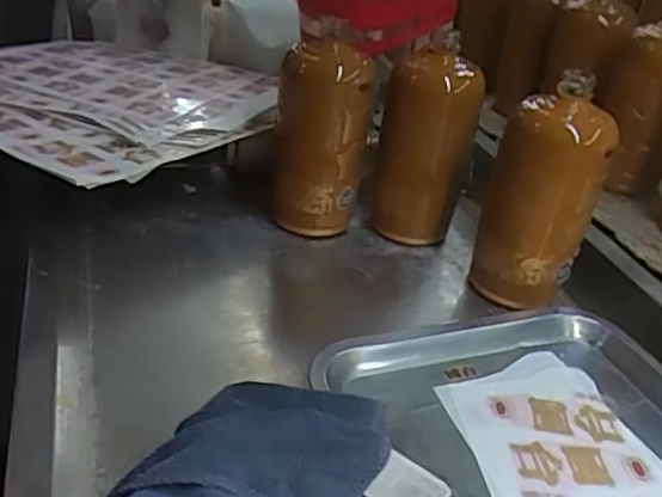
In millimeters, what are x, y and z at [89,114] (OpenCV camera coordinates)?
(-225, -125, 641)

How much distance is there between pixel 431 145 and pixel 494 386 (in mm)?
244

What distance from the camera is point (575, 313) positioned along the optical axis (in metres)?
0.559

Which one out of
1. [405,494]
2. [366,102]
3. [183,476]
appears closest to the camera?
[183,476]

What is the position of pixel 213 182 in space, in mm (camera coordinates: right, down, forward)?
(-133, -75, 780)

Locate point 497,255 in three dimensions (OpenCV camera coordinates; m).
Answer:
(0.137, 0.005, 0.568)

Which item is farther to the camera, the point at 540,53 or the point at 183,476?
the point at 540,53

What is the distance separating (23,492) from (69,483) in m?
0.025

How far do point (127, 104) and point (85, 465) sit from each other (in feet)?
1.258

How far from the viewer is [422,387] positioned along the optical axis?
48.4 centimetres

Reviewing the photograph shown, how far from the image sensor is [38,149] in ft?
1.810

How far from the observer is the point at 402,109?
0.643m

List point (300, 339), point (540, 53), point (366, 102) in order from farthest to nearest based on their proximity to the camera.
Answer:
point (540, 53), point (366, 102), point (300, 339)

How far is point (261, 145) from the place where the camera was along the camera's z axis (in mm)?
717

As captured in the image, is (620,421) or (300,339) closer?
(620,421)

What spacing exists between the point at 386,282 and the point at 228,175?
256 millimetres

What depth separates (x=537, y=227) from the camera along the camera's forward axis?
0.554 m

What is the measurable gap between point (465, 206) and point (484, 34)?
48.3 centimetres

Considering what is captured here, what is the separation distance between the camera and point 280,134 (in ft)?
2.325

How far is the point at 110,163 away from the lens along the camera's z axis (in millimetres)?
551

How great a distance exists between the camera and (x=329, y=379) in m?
0.465

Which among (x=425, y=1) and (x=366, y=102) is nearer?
(x=366, y=102)

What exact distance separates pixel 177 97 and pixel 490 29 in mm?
527
